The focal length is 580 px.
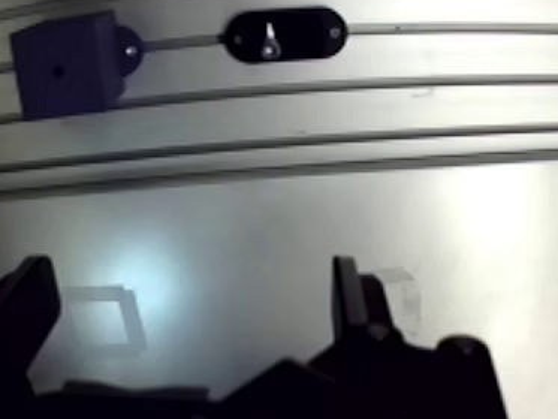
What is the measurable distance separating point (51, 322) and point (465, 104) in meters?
0.45

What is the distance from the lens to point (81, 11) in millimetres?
469

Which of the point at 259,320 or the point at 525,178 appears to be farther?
the point at 259,320

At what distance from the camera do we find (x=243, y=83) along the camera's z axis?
501 millimetres

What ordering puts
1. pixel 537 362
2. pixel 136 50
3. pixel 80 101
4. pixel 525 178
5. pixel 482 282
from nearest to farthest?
pixel 80 101, pixel 136 50, pixel 525 178, pixel 482 282, pixel 537 362

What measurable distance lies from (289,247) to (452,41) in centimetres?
25.1

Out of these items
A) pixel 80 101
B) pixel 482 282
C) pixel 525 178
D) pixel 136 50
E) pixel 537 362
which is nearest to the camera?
pixel 80 101

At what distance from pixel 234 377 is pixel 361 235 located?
0.736 ft

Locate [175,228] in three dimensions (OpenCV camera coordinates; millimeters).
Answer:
(-100, 18, 549)

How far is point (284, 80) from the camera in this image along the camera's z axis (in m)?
0.50

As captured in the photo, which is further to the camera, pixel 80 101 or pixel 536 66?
pixel 536 66

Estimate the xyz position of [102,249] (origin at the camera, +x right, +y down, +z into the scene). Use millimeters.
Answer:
(-177, 40, 557)

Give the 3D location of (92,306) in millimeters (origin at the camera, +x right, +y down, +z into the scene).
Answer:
(-199, 103, 583)

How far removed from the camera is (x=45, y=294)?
0.16 meters

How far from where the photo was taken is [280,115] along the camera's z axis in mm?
515

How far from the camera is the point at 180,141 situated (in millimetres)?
522

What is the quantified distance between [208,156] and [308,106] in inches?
4.08

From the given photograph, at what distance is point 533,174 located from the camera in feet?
1.75

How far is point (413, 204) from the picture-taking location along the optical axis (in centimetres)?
54.5

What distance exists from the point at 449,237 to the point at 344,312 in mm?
453

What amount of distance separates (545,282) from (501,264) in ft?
0.21

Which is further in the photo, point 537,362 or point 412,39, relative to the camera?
point 537,362

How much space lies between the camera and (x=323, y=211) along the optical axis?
1.792 feet
